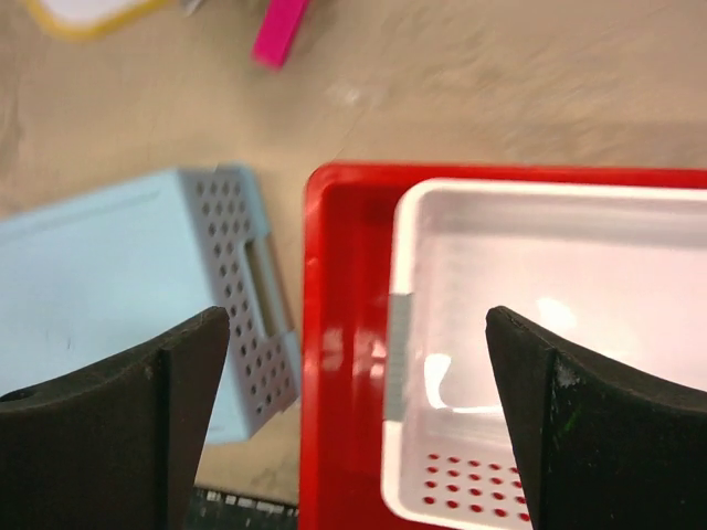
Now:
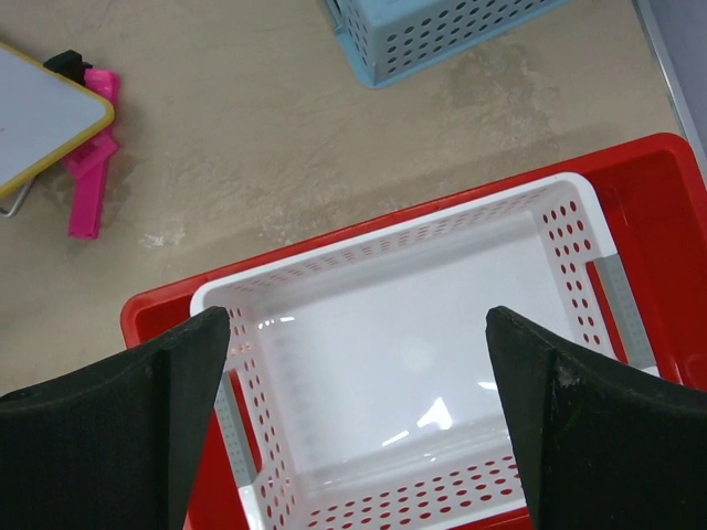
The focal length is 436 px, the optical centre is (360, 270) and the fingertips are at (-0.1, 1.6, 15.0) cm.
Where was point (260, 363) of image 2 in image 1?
[426, 285]
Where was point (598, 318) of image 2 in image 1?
out of view
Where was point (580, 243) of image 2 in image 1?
out of view
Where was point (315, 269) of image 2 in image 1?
[526, 200]
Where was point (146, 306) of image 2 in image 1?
[337, 181]
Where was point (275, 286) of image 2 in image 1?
[473, 201]
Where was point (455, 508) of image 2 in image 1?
out of view
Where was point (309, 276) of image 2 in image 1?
[515, 204]
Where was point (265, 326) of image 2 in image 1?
[446, 243]
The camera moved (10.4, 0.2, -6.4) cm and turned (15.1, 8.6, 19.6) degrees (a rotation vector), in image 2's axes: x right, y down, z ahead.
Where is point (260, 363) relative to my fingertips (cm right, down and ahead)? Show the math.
Same point in image 1: (426, 285)
Lens distortion: small
With the camera's turn undone = (426, 285) rotated by (-15.1, -8.6, -19.6) degrees = (383, 388)
Parallax in x = 383 − 260 = 123 px
Pixels from centre = 383 − 360 = 23 px
Depth = (focal length × move right − pixels from centre × move ahead) ÷ parallax = (436 × 10.4 − 23 × (-6.4)) ÷ 123 = (4534.4 − (-147.2)) ÷ 123 = 4681.6 ÷ 123 = 38.1 cm
Right of the camera = (x − centre x) × depth ÷ focal length = (260 − 360) × 38.1 ÷ 436 = -8.7 cm
Down from the camera = (y − centre y) × depth ÷ focal length = (363 − 270) × 38.1 ÷ 436 = 8.1 cm
Offset = (right, down, depth) − fingertips = (-8.7, 8.1, 38.1) − (-0.1, 1.6, 15.0) = (-8.6, 6.5, 23.1) cm
Is that point where the fingertips would close? no
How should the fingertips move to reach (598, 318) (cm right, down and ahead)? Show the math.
Same point in image 1: out of view, so can't triangulate
Depth ≈ 32.7 cm
Right of the camera = (x − centre x) × depth ÷ focal length = (598 − 360) × 32.7 ÷ 436 = 17.9 cm
Down from the camera = (y − centre y) × depth ÷ focal length = (318 − 270) × 32.7 ÷ 436 = 3.6 cm
Offset = (right, down, depth) − fingertips = (17.9, 3.6, 32.7) − (-0.1, 1.6, 15.0) = (18.0, 2.0, 17.7) cm
Is that point where the fingertips would close? no
